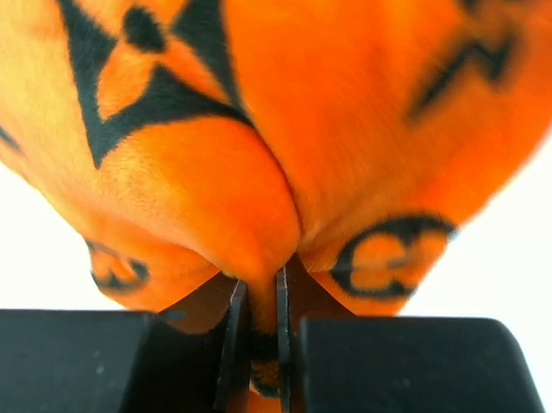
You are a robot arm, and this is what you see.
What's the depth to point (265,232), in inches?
4.4 inches
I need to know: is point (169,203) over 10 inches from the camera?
no
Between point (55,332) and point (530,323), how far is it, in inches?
8.6 inches
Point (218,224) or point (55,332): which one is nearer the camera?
point (55,332)
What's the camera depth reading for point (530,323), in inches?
7.2 inches
